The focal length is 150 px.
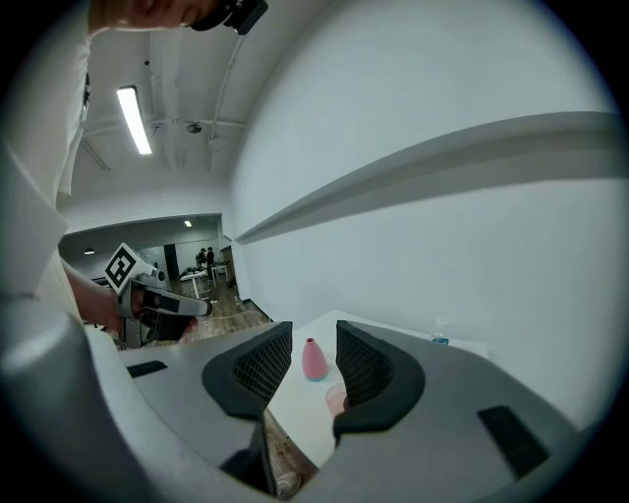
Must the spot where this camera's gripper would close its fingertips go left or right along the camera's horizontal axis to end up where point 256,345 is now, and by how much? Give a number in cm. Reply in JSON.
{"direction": "left", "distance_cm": 2.4}

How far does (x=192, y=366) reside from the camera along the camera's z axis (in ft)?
0.151

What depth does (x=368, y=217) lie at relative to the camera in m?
0.727

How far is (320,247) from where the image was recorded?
1050 millimetres

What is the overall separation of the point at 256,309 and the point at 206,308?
305.5 centimetres

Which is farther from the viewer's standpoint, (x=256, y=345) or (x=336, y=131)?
(x=336, y=131)

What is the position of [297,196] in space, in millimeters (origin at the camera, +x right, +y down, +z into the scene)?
(-90, -344, 931)

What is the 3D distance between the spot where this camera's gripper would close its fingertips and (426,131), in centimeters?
61.0

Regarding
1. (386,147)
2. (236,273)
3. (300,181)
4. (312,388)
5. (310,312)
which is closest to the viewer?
(312,388)

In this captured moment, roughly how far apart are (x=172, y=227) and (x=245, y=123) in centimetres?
439.2

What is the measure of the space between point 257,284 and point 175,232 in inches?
161.35

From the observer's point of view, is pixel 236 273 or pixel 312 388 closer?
pixel 312 388

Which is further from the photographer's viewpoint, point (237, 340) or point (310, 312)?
point (310, 312)

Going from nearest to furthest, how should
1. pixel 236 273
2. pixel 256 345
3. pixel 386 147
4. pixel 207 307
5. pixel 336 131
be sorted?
pixel 256 345 → pixel 207 307 → pixel 386 147 → pixel 336 131 → pixel 236 273

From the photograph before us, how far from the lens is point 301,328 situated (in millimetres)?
754

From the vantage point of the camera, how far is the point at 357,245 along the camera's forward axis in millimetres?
802

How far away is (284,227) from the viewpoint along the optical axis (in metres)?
1.454

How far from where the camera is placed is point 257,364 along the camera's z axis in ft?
0.230

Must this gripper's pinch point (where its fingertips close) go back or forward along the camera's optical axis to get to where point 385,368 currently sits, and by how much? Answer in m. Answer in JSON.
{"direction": "back", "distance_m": 0.052}

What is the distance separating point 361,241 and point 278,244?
41.33 inches

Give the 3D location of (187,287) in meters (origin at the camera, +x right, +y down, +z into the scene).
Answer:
(-4.308, 1.298, 4.233)

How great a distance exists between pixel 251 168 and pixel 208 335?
2.562 m

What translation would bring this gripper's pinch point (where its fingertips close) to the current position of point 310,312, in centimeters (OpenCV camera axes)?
(-0.3, 50.6, 116.0)

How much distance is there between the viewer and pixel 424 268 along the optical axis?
0.535m

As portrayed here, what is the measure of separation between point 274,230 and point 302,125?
109.7cm

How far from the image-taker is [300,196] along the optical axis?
2.967 feet

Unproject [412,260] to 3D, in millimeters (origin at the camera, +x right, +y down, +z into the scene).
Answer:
(438, 47, 574)
